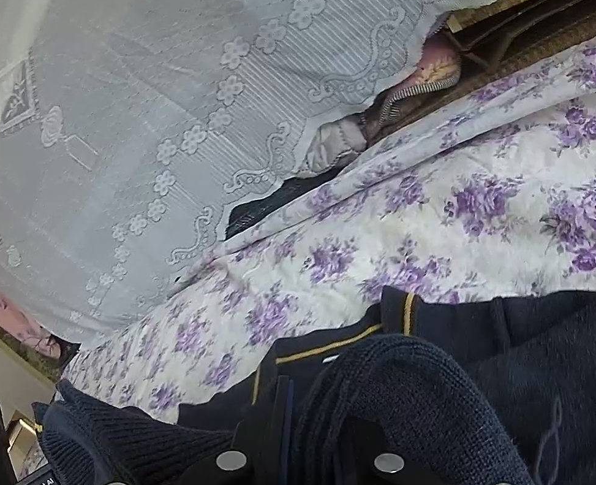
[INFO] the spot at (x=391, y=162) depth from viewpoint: 33 centimeters
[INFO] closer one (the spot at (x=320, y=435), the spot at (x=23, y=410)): the spot at (x=320, y=435)
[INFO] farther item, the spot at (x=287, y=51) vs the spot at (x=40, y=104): the spot at (x=40, y=104)
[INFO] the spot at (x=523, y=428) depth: 13 centimeters
